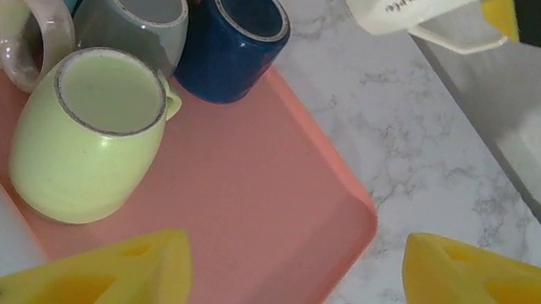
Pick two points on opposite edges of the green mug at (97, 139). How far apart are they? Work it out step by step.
Actual size ~ 7.3 cm
Edges: (26, 104), (149, 166)
Apparent size = sqrt((149 - 26)**2 + (166 - 104)**2) = 138 px
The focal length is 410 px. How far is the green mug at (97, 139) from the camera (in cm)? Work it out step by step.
Depth = focal length * actual size / apparent size = 410 * 7.3 / 138 = 21.7 cm
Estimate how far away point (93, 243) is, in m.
0.27
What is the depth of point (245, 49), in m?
0.33
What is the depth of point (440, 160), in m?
0.56
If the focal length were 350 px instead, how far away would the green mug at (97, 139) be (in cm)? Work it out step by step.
Depth = focal length * actual size / apparent size = 350 * 7.3 / 138 = 18.5 cm
